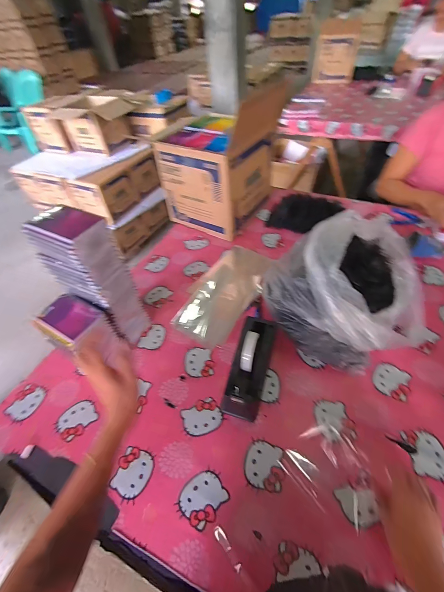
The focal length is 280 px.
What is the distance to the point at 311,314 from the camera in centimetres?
60.4

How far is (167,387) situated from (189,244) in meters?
0.54

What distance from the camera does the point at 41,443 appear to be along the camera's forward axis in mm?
595

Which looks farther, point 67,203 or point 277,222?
point 67,203

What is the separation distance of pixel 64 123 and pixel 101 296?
2282 mm

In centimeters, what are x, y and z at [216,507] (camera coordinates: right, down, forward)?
(-1.0, 38.0, 49.6)

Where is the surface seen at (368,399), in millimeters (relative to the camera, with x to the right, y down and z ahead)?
(321, 226, 602)

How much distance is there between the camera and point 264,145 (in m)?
0.96

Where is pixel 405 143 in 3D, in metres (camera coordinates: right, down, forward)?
(0.715, -0.596, 1.074)

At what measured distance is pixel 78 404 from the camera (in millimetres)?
642

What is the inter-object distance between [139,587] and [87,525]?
114.1 cm

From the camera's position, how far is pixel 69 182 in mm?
1998

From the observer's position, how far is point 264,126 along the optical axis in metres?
0.89

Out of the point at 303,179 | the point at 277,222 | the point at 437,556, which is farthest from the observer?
the point at 303,179

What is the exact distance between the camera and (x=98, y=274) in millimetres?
569

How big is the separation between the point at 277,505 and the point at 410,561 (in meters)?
0.20

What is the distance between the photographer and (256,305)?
801mm

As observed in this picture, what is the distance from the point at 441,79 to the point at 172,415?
2809mm

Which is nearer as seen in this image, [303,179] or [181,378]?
[181,378]

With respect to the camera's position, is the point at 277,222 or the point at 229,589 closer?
the point at 229,589

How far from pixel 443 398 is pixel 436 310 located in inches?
10.46

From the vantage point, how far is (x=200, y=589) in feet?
1.42

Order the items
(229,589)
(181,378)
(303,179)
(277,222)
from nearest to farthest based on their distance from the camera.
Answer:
(229,589) < (181,378) < (277,222) < (303,179)
